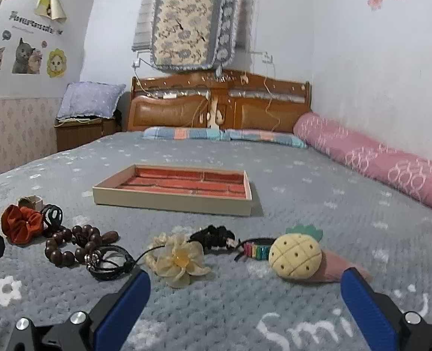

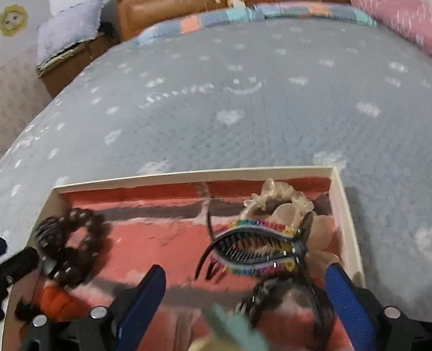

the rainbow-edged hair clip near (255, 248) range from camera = 14 cm
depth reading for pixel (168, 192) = 22 cm
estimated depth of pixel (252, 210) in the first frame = 45 cm
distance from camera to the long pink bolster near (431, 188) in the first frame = 48 cm
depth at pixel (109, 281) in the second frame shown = 18 cm
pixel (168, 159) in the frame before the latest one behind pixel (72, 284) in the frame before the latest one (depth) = 74 cm
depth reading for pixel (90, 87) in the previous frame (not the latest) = 195 cm
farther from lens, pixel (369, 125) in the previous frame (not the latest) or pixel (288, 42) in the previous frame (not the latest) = pixel (288, 42) in the previous frame (not the latest)
